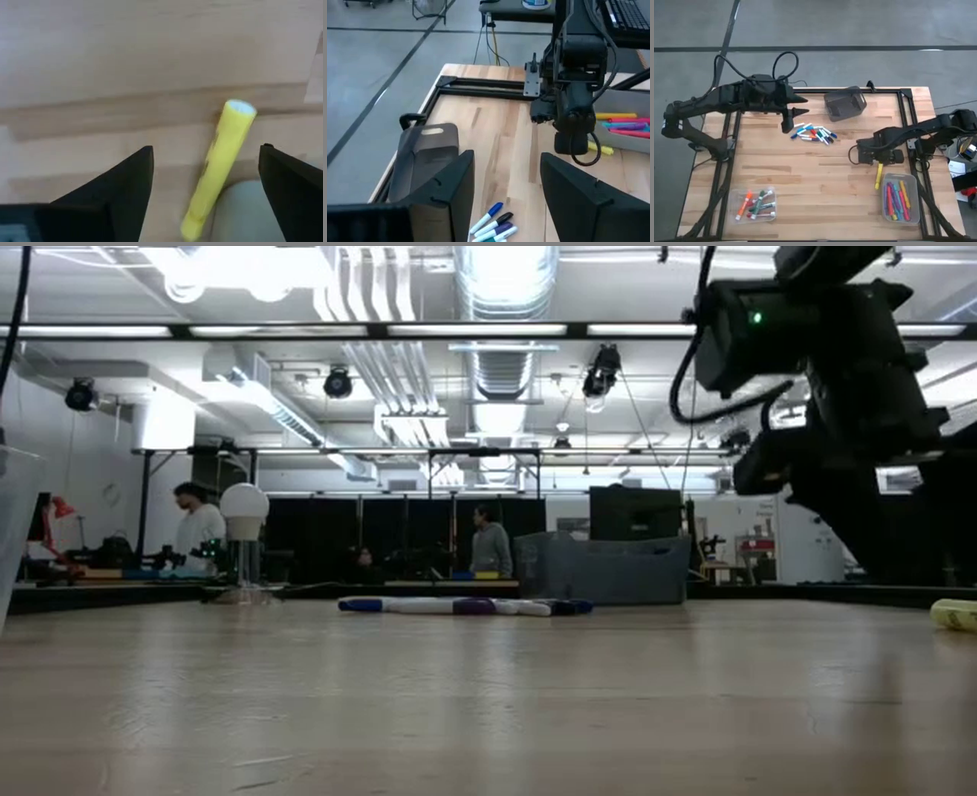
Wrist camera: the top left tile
In the tool frame, what is the left/right and up/down move toward the yellow marker located at (217, 168)? Answer in a sentence.
That's 9 mm to the right and 27 mm down.

If the end effector travels 20 mm straight along where it's pointed, does it stop short of the yellow marker located at (217, 168)? Reply YES or NO.
YES

